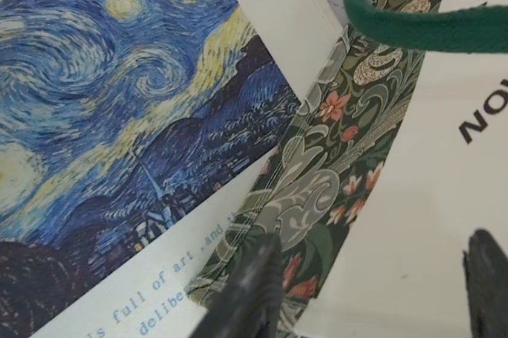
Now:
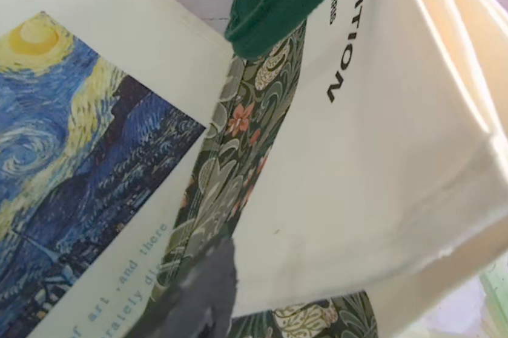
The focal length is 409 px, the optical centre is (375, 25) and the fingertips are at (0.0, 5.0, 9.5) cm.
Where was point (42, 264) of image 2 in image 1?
[149, 197]
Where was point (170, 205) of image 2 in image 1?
[255, 173]
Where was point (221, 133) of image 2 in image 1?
[312, 115]
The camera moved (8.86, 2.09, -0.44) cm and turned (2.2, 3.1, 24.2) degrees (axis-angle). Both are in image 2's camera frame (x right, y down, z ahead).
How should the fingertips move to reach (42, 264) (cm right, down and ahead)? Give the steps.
In image 1: (149, 197)
Lens distortion: small
Without the rotation = (149, 197) rotated by (-2.2, -3.1, -24.2) degrees = (214, 307)
Disparity in x = 214 − 42 = 172 px
Pixels from centre = 214 − 375 = -161 px
Depth = (focal length × move right − pixels from centre × move ahead) / disparity = (409 × 8.86 − (-161) × (-0.44)) / 172 = (3623.74 − 70.84) / 172 = 3552.9 / 172 = 20.7 cm
Right of the camera ≈ -16.9 cm
Down from the camera ≈ 11.4 cm
From the fingertips = (right, down, depth) − fingertips = (-16.9, 11.4, 20.7) − (0.0, 5.0, 9.5) = (-16.9, 6.4, 11.2) cm
If I closed now, would that point be between the fingertips? no
